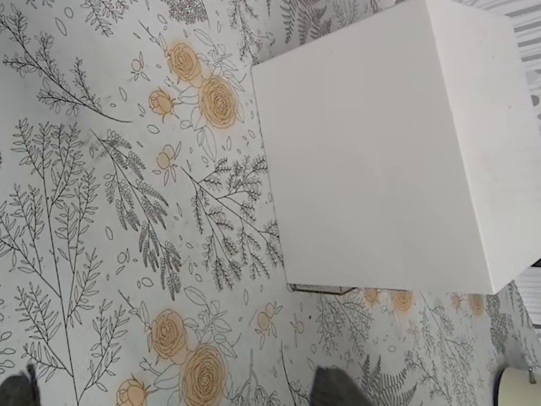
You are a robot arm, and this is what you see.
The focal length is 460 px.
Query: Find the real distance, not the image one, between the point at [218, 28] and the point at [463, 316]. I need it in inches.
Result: About 16.9 inches apart.
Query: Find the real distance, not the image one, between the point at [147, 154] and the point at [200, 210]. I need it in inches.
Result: About 2.2 inches apart.
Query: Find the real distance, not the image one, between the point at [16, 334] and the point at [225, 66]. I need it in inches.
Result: About 9.1 inches apart.
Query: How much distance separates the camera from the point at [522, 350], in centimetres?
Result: 73.3 centimetres.
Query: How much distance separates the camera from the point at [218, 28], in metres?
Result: Its depth is about 0.359 metres.
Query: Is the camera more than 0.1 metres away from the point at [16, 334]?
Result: yes
